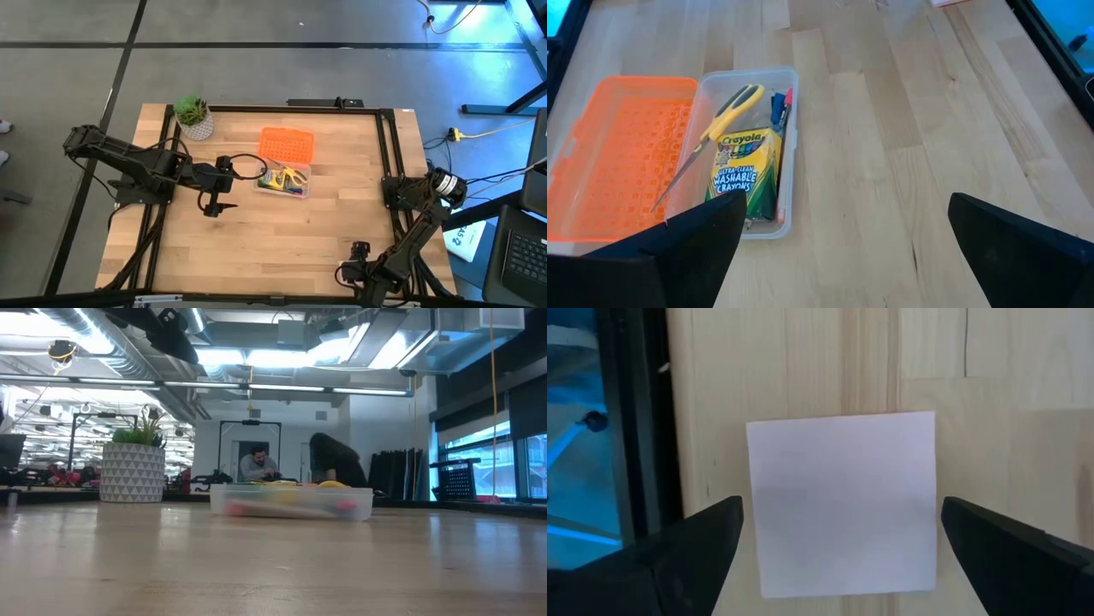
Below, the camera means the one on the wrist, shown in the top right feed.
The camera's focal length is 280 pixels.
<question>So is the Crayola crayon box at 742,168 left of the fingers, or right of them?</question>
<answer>Left.</answer>
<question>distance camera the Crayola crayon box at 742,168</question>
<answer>29.3cm.</answer>
